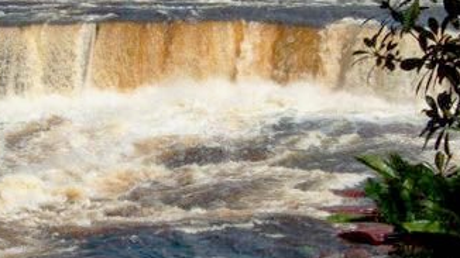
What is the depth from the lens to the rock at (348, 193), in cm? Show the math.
Opposite edges: (333, 193), (365, 193)
True span across the view ≈ 37.3 cm
Span in pixels = 365 − 333 = 32 px
Focal length ≈ 1040 px
Distance from the camera = focal length × true span ÷ span in pixels = 1040 × 37.3 ÷ 32 = 1212.2 cm
